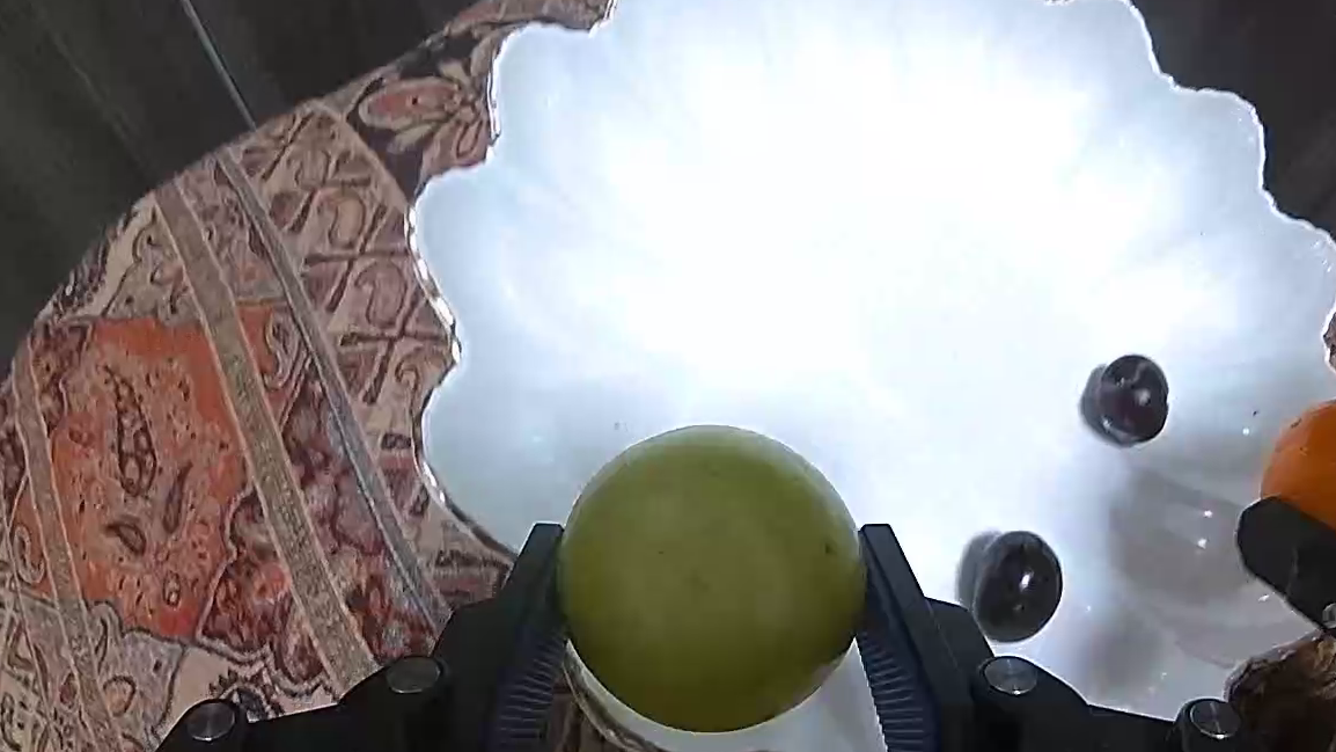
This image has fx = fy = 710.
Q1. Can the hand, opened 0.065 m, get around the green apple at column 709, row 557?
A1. Yes.

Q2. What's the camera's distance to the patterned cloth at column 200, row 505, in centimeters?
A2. Close to 18.6 cm.

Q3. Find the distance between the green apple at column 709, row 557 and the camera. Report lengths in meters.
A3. 0.088 m from the camera.

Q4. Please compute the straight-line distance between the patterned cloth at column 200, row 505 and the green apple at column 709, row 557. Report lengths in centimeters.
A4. That's roughly 19.5 cm.

